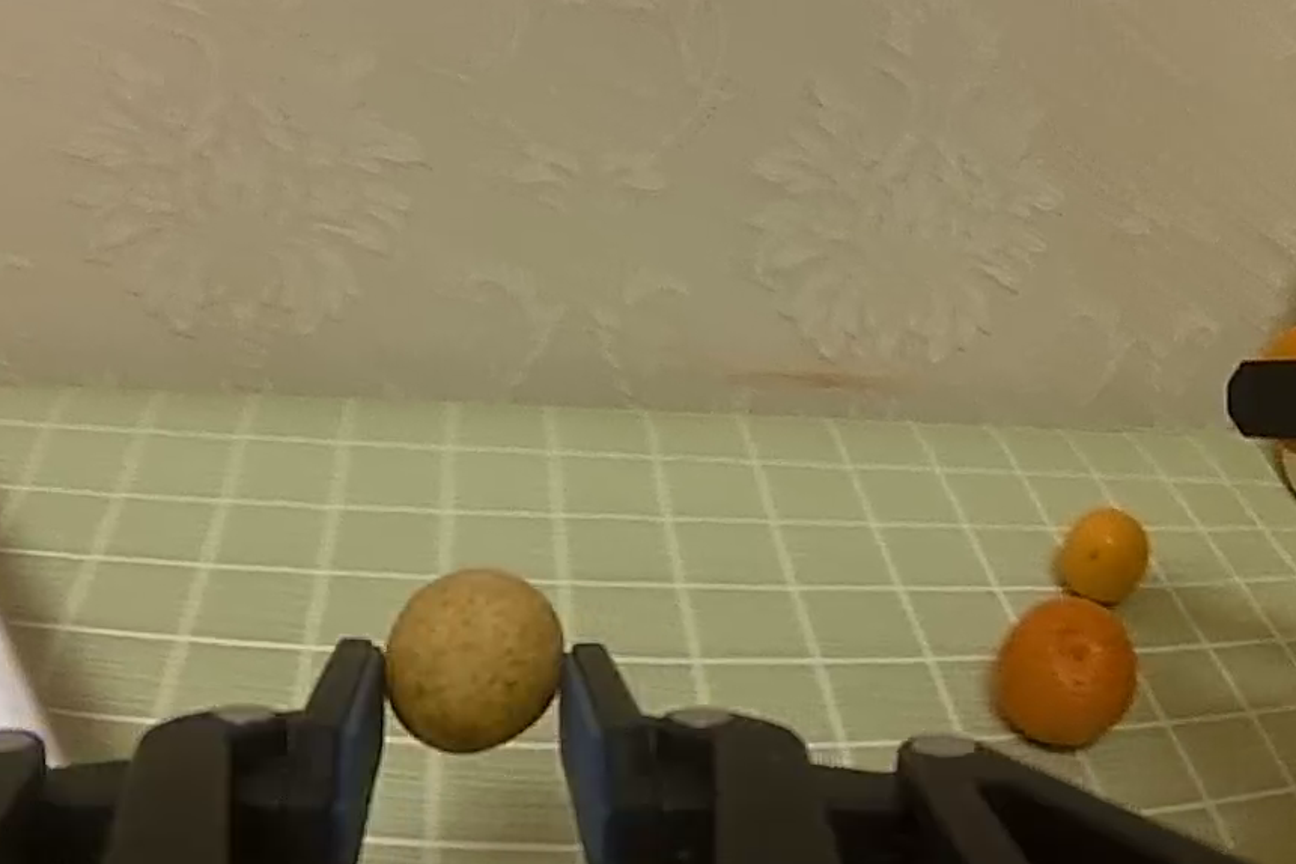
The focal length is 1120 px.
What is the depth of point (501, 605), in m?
0.151
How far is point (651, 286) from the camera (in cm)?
44.1
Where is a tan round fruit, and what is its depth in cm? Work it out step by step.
Position in the image: (474, 646)
Opposite edges: (474, 569), (474, 750)
Size in pixels = 750 - 569 = 181 px
Physical size ~ 2.5 cm
Distance = focal length * physical size / size in pixels = 1120 * 2.5 / 181 = 15.5 cm
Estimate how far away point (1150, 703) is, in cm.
30.1
